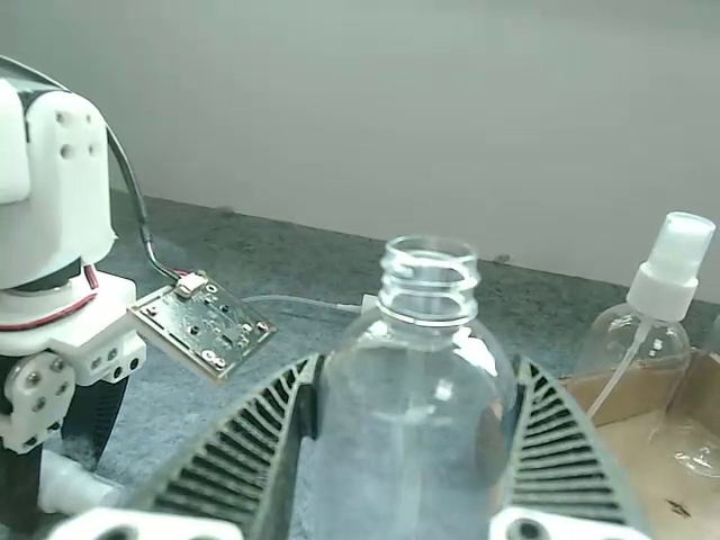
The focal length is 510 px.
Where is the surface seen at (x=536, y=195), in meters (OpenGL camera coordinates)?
(0.138, 0.064, -0.429)

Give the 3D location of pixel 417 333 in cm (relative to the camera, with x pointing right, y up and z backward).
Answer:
(1.0, -1.3, -10.6)

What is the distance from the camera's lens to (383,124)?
432 millimetres

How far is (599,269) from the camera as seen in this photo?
0.445 meters

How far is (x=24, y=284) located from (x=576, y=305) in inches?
14.57

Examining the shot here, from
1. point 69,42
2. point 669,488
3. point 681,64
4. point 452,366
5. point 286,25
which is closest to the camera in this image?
point 452,366

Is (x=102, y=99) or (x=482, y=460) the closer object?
(x=482, y=460)

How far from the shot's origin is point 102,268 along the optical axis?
0.394 metres

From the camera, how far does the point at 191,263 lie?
16.28 inches

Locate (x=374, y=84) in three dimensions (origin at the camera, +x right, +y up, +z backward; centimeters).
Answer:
(0.1, 15.3, -41.8)

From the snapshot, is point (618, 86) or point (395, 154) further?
point (395, 154)

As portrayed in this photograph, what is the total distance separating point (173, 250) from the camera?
1.410 ft

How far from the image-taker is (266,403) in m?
0.110

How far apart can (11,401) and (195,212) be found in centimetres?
35.2

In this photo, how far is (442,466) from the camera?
106 millimetres

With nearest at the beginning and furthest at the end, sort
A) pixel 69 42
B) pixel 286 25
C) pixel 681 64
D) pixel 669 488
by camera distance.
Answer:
pixel 669 488 < pixel 681 64 < pixel 286 25 < pixel 69 42

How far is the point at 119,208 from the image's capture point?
48.9 centimetres

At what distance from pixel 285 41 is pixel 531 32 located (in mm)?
194

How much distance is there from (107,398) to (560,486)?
0.708 feet

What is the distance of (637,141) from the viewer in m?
0.390

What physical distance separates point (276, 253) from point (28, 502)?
0.263 m

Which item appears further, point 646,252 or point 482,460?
point 646,252

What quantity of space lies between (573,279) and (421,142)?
0.179 m
